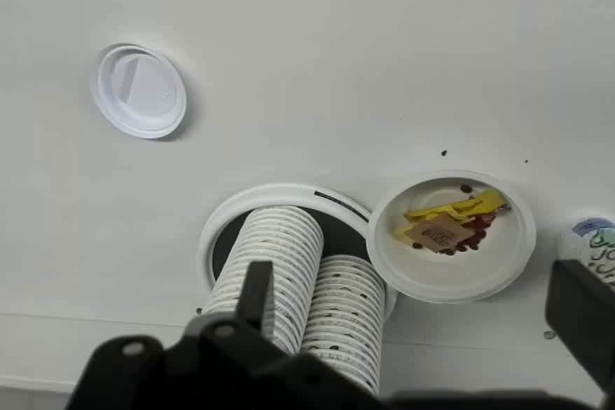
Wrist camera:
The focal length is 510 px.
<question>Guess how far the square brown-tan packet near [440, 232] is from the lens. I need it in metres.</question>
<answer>0.514m</answer>
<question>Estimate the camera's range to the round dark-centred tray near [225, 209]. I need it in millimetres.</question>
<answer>540mm</answer>
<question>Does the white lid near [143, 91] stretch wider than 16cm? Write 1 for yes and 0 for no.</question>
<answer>0</answer>
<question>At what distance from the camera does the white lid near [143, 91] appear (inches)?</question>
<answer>20.0in</answer>
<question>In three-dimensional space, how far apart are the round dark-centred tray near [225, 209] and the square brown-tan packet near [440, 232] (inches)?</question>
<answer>8.7in</answer>
